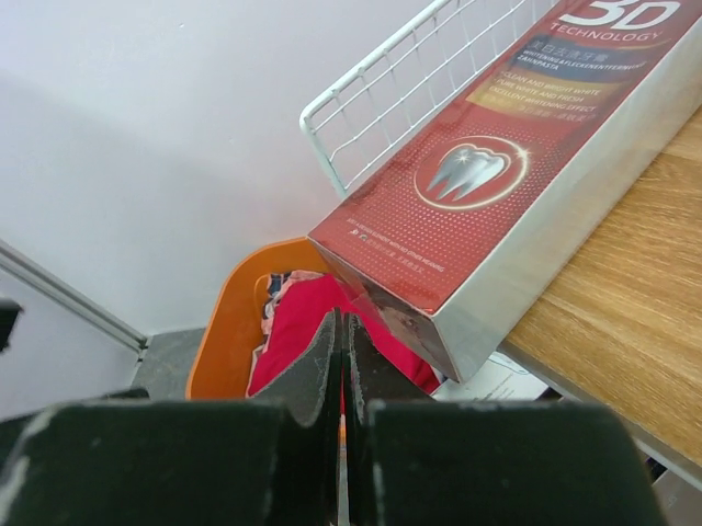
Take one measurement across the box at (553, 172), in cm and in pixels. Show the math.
Physical span ≈ 6.6 cm
Opposite edges: (463, 92), (603, 217)
Apparent span = sqrt((603 - 463)^2 + (217 - 92)^2) = 188 px
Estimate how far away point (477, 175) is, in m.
0.129
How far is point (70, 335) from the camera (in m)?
0.816
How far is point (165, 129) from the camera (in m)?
0.502
